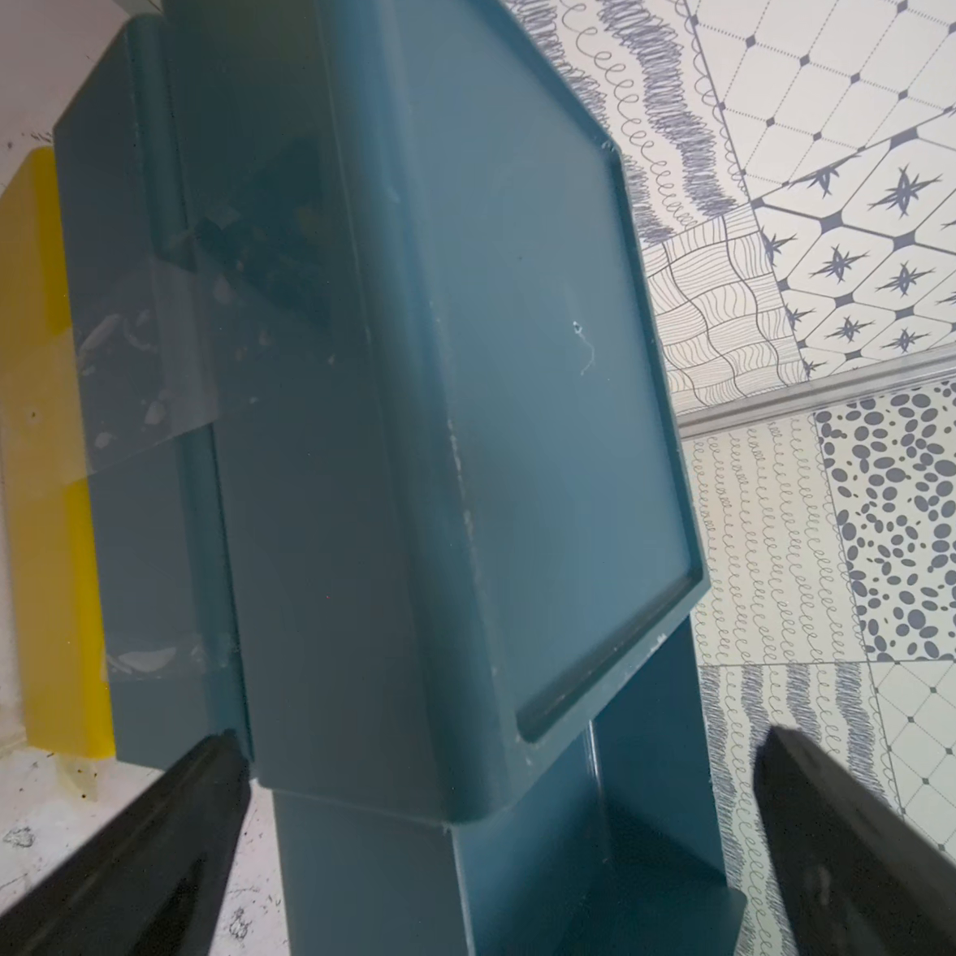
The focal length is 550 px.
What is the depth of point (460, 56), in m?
0.155
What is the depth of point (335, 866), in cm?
12.3
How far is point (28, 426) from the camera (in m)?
0.202
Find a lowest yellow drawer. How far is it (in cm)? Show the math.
Position in the image: (45, 487)
Edges: (13, 174), (70, 755)
Size in the image = √((70 − 13)² + (755 − 174)²) = 584 px
True size ≈ 19.8 cm
Distance = focal length × true size ÷ size in the image = 550 × 19.8 ÷ 584 = 18.6 cm
